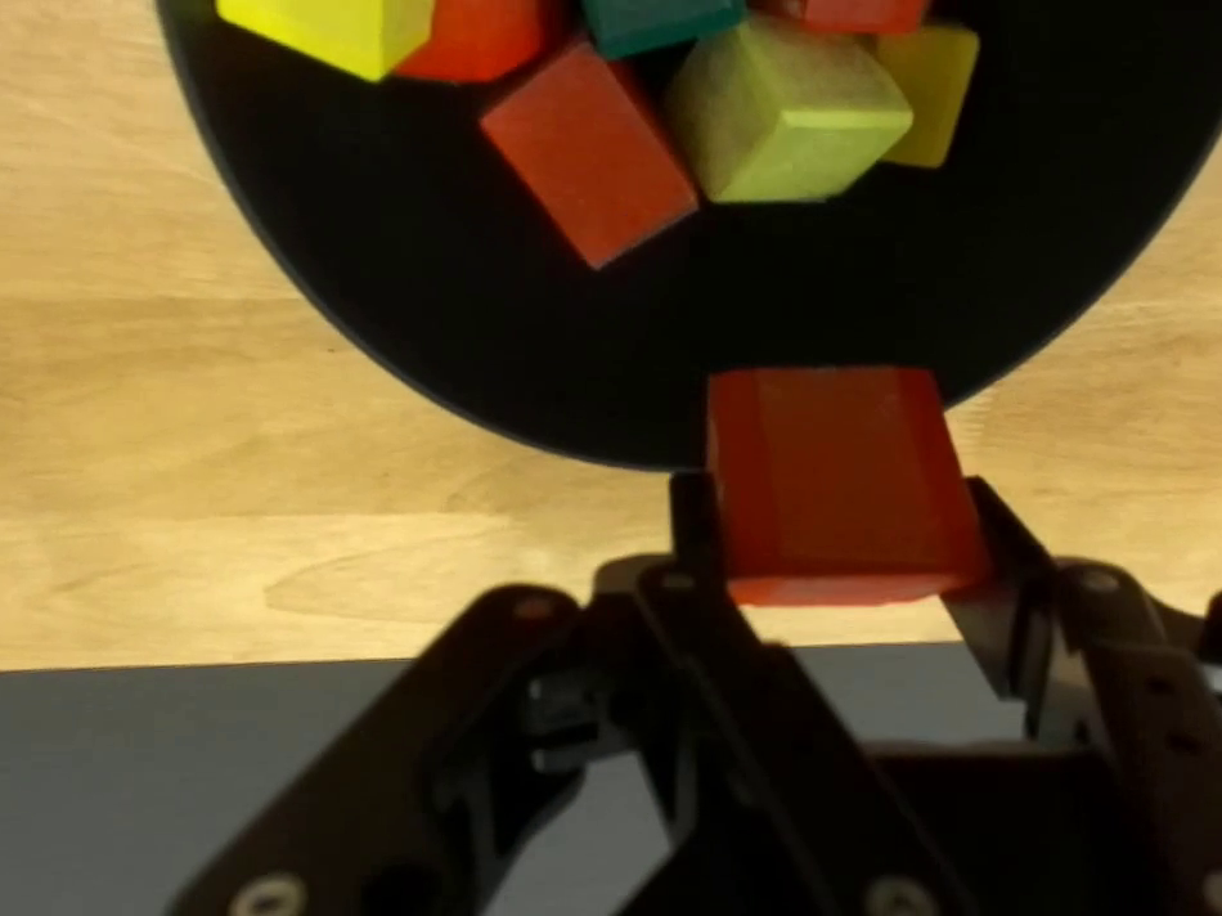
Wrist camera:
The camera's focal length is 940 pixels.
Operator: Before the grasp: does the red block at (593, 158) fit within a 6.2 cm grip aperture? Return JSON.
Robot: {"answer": true}
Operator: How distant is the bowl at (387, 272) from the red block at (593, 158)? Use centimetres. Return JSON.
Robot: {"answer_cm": 4.4}
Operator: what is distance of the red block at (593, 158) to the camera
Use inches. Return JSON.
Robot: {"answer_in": 7.1}
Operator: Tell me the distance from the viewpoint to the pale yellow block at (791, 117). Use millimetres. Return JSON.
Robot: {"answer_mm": 167}
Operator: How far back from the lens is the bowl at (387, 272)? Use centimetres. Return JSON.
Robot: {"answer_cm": 17.4}
